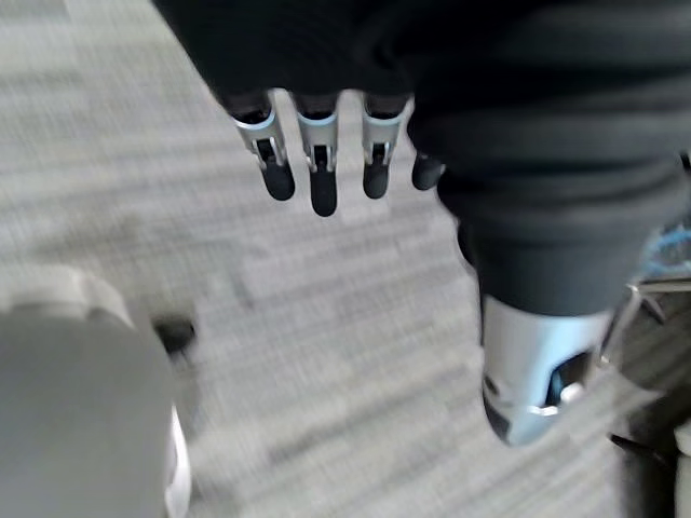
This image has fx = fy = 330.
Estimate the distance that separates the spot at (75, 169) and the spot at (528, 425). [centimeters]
62.4
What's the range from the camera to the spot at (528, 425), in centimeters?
6.8
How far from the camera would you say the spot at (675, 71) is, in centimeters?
3.5
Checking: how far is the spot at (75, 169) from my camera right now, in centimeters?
47.2
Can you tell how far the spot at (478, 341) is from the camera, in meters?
0.727
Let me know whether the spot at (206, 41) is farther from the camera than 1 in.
Yes.
